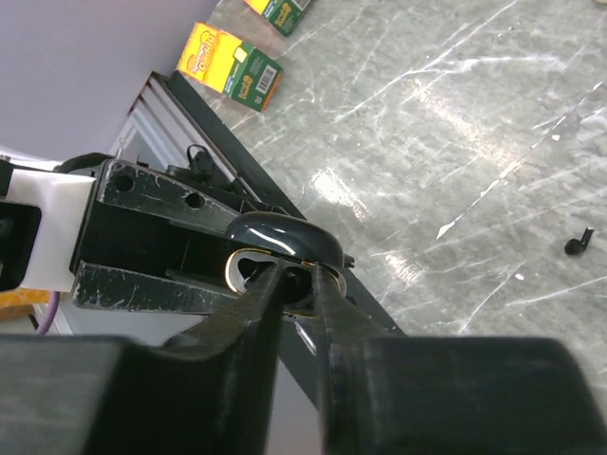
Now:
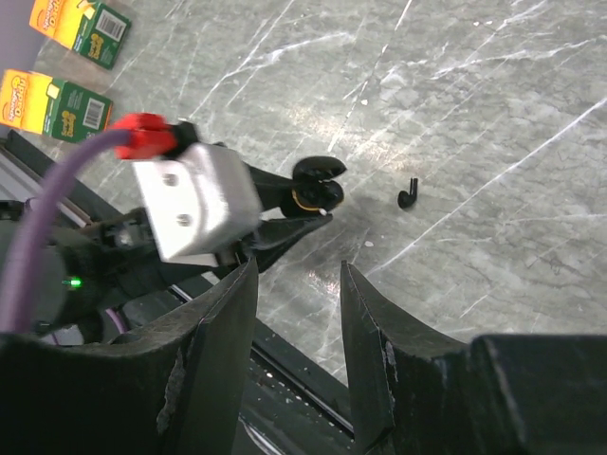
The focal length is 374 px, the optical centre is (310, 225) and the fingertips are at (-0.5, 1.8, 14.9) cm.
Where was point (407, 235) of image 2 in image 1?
[563, 280]
